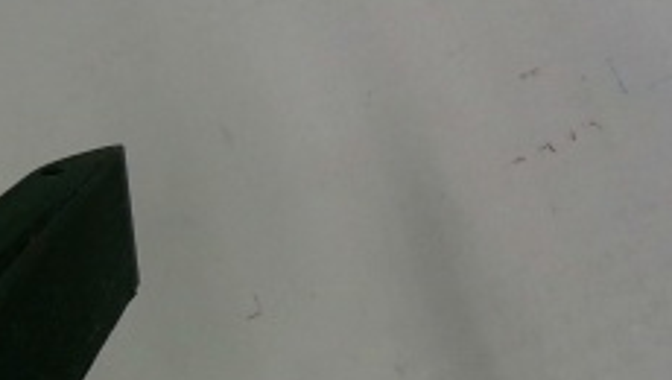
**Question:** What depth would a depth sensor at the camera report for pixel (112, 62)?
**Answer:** Roughly 24.6 cm.

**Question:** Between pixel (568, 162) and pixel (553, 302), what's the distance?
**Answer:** Roughly 4.8 cm.

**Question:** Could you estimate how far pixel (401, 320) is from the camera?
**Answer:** Roughly 22.1 cm.

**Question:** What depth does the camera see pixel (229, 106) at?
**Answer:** Roughly 23.7 cm.

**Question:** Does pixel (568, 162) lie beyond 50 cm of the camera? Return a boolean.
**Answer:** False

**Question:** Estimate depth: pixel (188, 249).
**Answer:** Roughly 23.4 cm.

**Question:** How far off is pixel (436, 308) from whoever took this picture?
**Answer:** Roughly 22.0 cm.

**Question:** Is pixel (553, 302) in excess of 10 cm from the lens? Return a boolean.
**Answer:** True

